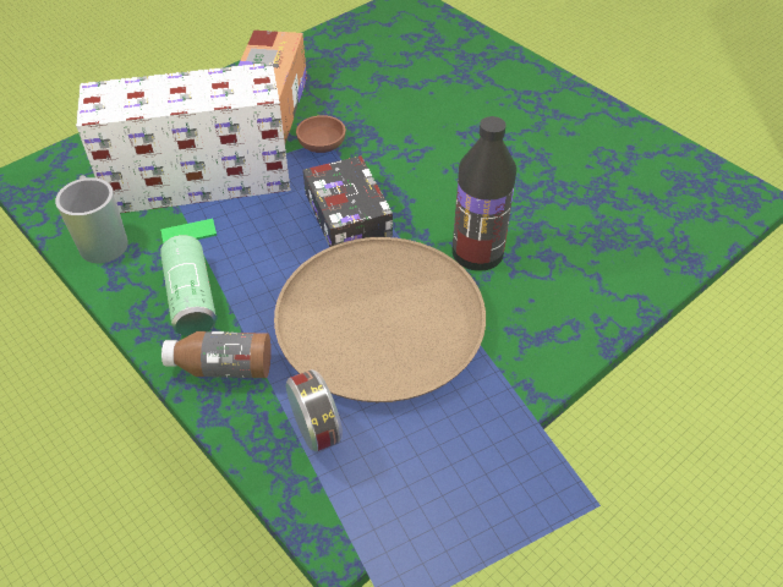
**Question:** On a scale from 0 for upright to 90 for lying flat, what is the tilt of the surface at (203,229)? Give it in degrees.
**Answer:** 89

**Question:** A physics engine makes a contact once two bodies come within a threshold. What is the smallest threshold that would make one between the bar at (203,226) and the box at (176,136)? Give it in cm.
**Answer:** 4.0

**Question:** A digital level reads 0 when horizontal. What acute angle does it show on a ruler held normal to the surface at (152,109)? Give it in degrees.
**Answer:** 90

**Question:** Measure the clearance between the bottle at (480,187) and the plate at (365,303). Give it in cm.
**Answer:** 1.3

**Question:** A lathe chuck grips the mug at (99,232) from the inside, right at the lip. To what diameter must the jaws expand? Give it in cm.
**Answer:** 6.2

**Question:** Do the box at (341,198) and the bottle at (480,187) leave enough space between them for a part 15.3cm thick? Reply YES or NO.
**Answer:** NO

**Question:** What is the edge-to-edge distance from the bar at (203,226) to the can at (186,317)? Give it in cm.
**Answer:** 3.6

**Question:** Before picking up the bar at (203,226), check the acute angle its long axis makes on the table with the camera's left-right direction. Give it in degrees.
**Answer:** 17

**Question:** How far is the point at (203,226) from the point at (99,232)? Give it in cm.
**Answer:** 14.1

